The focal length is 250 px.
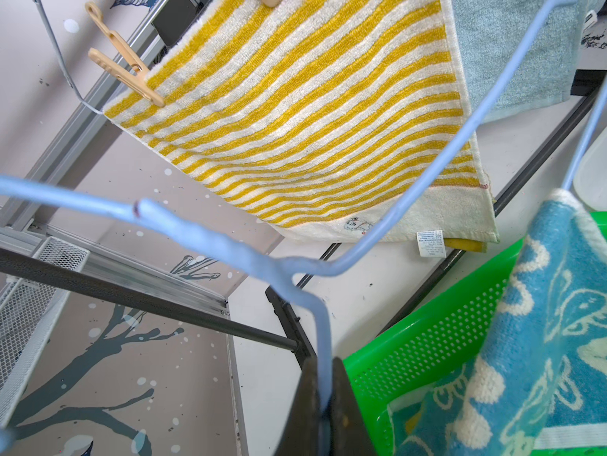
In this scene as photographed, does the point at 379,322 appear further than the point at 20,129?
No

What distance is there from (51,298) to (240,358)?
32.5cm

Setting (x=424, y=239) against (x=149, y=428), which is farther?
(x=149, y=428)

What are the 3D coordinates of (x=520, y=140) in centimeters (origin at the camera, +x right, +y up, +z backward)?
(33.3, 12.5, -36.6)

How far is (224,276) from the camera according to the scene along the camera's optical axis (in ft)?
2.336

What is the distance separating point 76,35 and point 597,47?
0.782 meters

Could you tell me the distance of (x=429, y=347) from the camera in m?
0.277

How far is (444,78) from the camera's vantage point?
18.4 centimetres

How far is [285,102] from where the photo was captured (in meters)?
0.216

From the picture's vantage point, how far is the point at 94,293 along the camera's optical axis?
10.34 inches

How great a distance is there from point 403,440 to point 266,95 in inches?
14.32

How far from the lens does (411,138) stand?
0.802 feet

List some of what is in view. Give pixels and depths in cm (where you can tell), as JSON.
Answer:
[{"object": "blue hanger", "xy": [203, 237]}, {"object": "green basket", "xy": [433, 331], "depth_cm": 26.5}, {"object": "teal towel", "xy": [590, 316], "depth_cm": 16.5}]

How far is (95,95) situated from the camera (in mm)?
400

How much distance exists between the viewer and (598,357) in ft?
0.633

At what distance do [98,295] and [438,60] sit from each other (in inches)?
13.96

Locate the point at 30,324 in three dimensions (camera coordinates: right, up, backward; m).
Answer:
(-0.373, -0.123, -0.382)

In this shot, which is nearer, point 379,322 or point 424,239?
point 424,239
